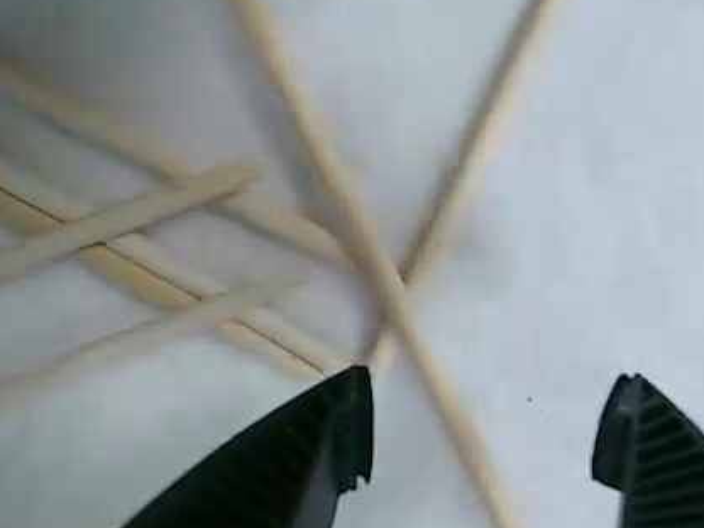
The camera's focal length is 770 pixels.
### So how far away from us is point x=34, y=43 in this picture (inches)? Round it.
6 in.

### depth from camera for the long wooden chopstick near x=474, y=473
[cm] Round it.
16 cm.

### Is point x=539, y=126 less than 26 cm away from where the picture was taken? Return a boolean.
True

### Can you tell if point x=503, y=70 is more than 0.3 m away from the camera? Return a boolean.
False

